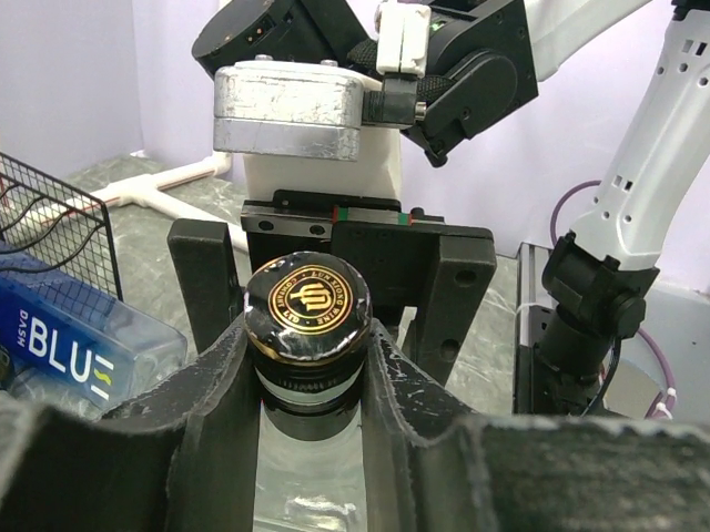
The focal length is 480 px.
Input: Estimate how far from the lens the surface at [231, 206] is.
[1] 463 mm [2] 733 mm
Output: 2
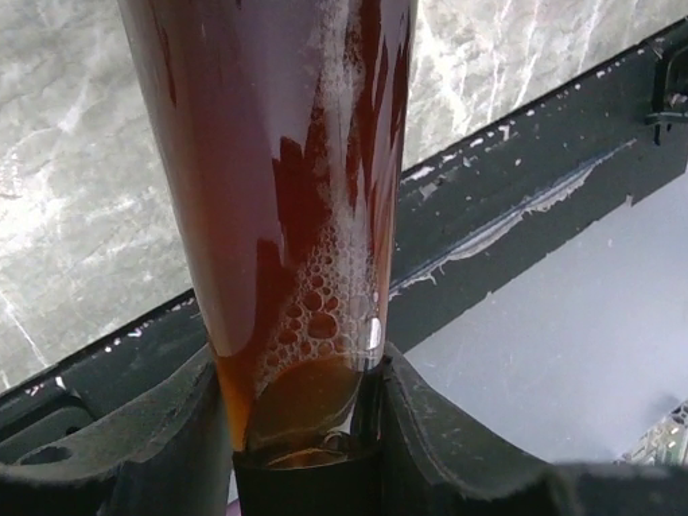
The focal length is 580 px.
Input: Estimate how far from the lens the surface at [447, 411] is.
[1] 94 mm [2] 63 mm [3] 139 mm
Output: 1
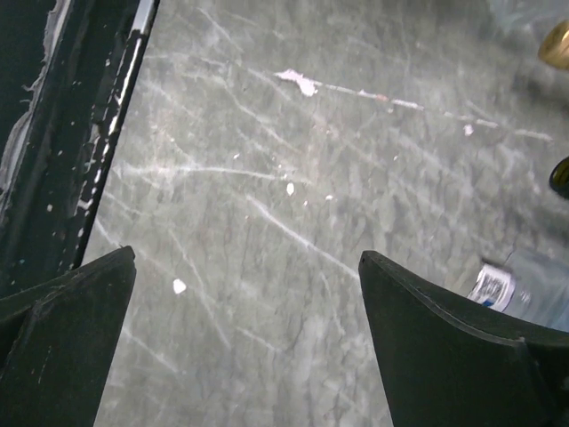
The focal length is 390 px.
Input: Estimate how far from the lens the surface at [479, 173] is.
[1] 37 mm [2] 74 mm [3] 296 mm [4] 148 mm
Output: 3
